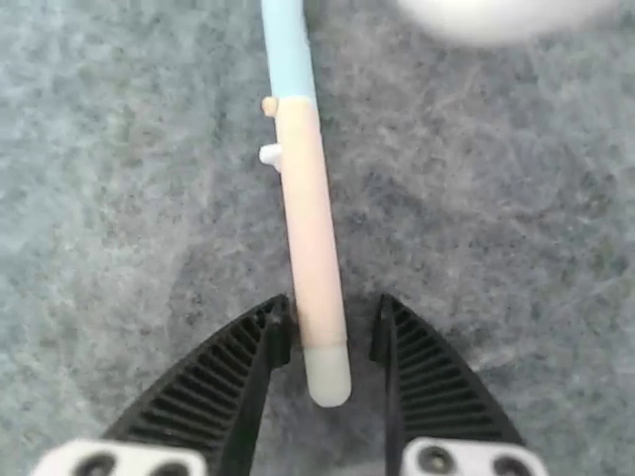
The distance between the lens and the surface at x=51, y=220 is 0.154 meters.
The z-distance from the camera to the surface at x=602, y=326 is 0.143 meters.
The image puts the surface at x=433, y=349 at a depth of 0.107 meters.
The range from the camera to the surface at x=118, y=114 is 0.156 meters.
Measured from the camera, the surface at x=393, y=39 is 0.157 meters away.
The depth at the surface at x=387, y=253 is 0.150 meters.
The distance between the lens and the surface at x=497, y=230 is 0.148 meters.
